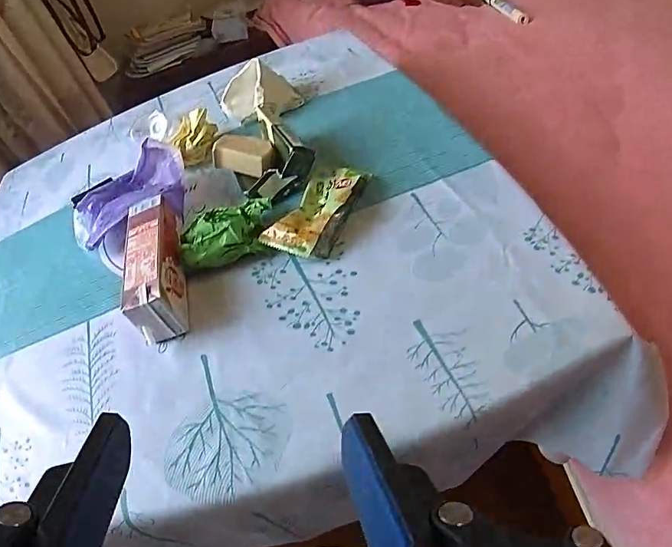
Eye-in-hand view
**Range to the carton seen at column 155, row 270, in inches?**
14.4

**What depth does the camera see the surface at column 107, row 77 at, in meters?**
1.168

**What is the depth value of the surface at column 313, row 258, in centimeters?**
41.4

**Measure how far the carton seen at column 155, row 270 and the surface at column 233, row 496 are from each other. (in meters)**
0.192

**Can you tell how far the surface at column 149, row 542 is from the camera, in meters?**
0.306

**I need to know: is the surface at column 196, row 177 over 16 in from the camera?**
Yes

